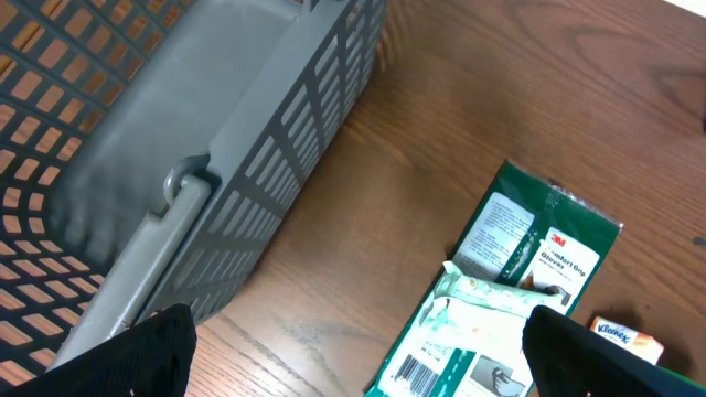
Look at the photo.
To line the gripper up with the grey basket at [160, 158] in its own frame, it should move 219 mm left and 62 mm down.
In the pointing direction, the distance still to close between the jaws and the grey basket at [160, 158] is 307 mm.
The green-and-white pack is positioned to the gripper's right.
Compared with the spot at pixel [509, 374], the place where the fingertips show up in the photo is higher.
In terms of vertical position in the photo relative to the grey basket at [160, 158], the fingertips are further down.
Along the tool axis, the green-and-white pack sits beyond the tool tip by 248 mm.
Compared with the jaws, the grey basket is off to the left.
